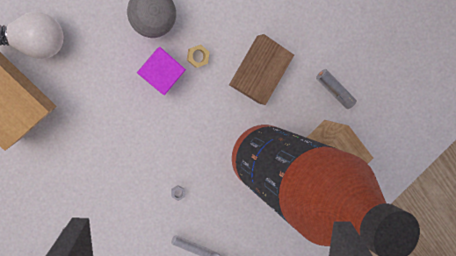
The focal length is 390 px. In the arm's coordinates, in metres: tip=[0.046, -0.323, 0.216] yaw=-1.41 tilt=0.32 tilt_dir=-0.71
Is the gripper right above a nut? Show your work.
Nut: at (179, 196)
Spot straight below the gripper: (150, 133)
Gap right in the image ≈ 0.029 m
Gap up in the image ≈ -0.065 m
Image right, in the arm's axes = (cos(yaw), sin(yaw)) = (cos(-1.41), sin(-1.41)) = (0.160, -0.987)
Image up, in the arm's axes = (-sin(yaw), cos(yaw)) = (0.987, 0.160)
Move = gap right × image right + gap up × image up = 0.029 × (0.160, -0.987) + (-0.065) × (0.987, 0.160) = (-0.060, -0.039) m
New position = tip + move = (0.046, -0.323) + (-0.060, -0.039) = (-0.014, -0.362) m
Distance to move = √((-0.060)² + (-0.039)²) = 0.072 m
Lined up (within 0.02 m)? 0.072 ≥ 0.02, so no
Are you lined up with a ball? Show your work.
Ball: at (151, 12)
Spot straight below the gripper: (150, 133)
Gap right in the image ≈ -0.002 m
Gap up in the image ≈ 0.109 m
Image right, in the arm's axes = (cos(yaw), sin(yaw)) = (cos(-1.41), sin(-1.41)) = (0.160, -0.987)
Image up, in the arm's axes = (-sin(yaw), cos(yaw)) = (0.987, 0.160)
Move = gap right × image right + gap up × image up = -0.002 × (0.160, -0.987) + 0.109 × (0.987, 0.160) = (0.107, 0.019) m
New position = tip + move = (0.046, -0.323) + (0.107, 0.019) = (0.153, -0.304) m
Distance to move = √(0.107² + 0.019²) = 0.109 m
Lined up (within 0.02 m)? 0.109 ≥ 0.02, so no
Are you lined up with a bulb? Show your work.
Bulb: at (28, 35)
Spot straight below the gripper: (150, 133)
Gap right in the image ≈ -0.097 m
Gap up in the image ≈ 0.087 m
Image right, in the arm's axes = (cos(yaw), sin(yaw)) = (cos(-1.41), sin(-1.41)) = (0.160, -0.987)
Image up, in the arm's axes = (-sin(yaw), cos(yaw)) = (0.987, 0.160)
Move = gap right × image right + gap up × image up = -0.097 × (0.160, -0.987) + 0.087 × (0.987, 0.160) = (0.070, 0.110) m
New position = tip + move = (0.046, -0.323) + (0.070, 0.110) = (0.116, -0.213) m
Distance to move = √(0.070² + 0.110²) = 0.130 m
Lined up (within 0.02 m)? 0.130 ≥ 0.02, so no
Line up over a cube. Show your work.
Cube: at (161, 71)
Spot straight below the gripper: (150, 133)
Gap right in the image ≈ 0.008 m
Gap up in the image ≈ 0.061 m
Image right, in the arm's axes = (cos(yaw), sin(yaw)) = (cos(-1.41), sin(-1.41)) = (0.160, -0.987)
Image up, in the arm's axes = (-sin(yaw), cos(yaw)) = (0.987, 0.160)
Move = gap right × image right + gap up × image up = 0.008 × (0.160, -0.987) + 0.061 × (0.987, 0.160) = (0.061, 0.002) m
New position = tip + move = (0.046, -0.323) + (0.061, 0.002) = (0.107, -0.321) m
Distance to move = √(0.061² + 0.002²) = 0.061 m
Lined up to begin with (within 0.02 m)? 0.061 ≥ 0.02, so no
